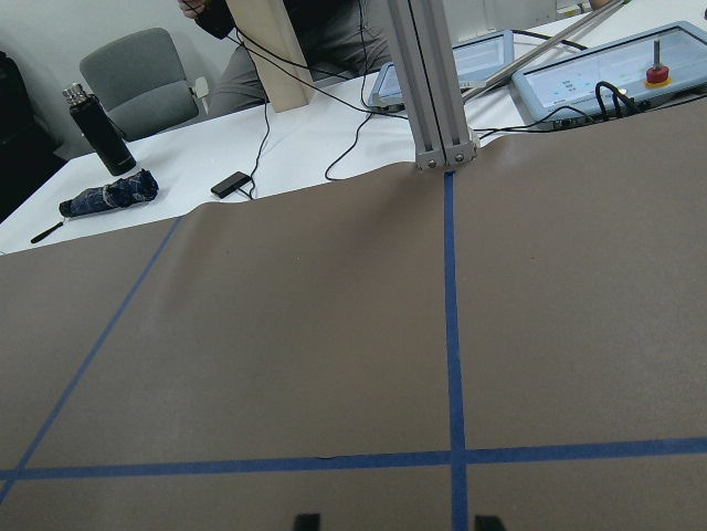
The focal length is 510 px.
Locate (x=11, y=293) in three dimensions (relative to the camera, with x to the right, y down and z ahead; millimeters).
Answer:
(-503, 44, 747)

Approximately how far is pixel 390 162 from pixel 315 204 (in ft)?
0.967

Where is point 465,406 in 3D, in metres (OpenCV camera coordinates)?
(0.081, 0.103, 0.367)

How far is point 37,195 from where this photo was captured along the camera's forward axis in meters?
1.382

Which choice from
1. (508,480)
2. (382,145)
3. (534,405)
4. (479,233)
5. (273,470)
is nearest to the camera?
(508,480)

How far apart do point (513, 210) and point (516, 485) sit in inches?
11.14

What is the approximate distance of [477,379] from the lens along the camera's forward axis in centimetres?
38.1

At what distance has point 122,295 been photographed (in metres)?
0.638

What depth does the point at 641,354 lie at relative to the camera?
35.3cm

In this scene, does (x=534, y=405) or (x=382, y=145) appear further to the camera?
(x=382, y=145)

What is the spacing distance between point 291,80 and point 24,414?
0.925 metres

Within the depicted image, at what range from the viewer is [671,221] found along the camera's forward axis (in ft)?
1.431

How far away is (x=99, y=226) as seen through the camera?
1.099m

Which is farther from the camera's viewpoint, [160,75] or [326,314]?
[160,75]

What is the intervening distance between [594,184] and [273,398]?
1.214 feet

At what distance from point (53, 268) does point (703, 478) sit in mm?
814

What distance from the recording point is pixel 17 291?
744 mm

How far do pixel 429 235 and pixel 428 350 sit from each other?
0.499ft

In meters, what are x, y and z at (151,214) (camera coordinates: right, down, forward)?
(-0.423, -0.104, 1.068)

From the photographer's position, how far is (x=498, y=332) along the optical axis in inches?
16.02

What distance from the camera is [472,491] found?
0.321 m

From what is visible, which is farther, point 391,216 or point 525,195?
point 391,216

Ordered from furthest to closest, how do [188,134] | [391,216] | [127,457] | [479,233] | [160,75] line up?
1. [160,75]
2. [188,134]
3. [391,216]
4. [479,233]
5. [127,457]
